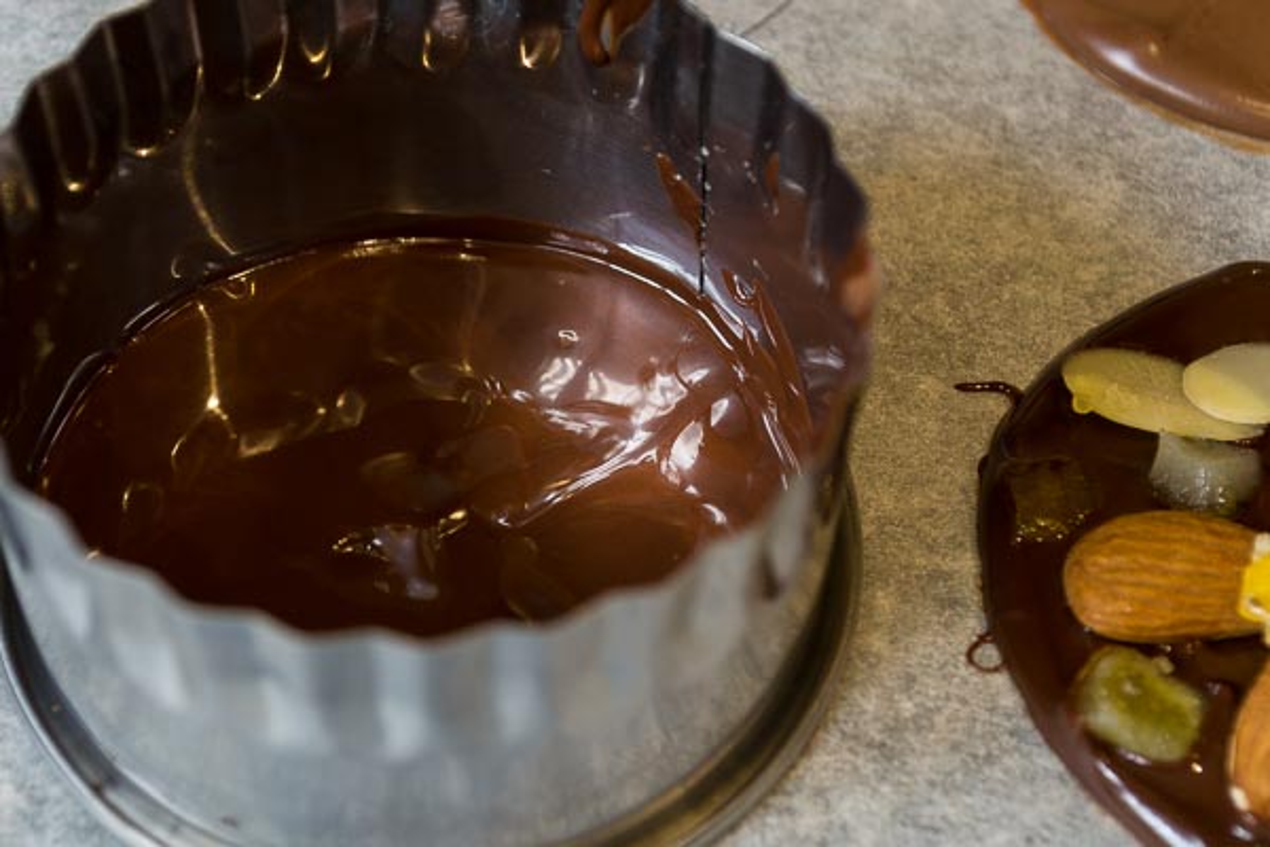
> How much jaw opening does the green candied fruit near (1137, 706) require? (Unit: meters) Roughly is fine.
Around 0.01 meters across.
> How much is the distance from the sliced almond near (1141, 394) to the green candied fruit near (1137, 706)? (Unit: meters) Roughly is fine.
Around 0.04 meters.
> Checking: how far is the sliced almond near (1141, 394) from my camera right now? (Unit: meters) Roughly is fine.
The sliced almond near (1141, 394) sits about 0.29 meters away.
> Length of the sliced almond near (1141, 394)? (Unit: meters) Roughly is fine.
I'd guess 0.02 meters.
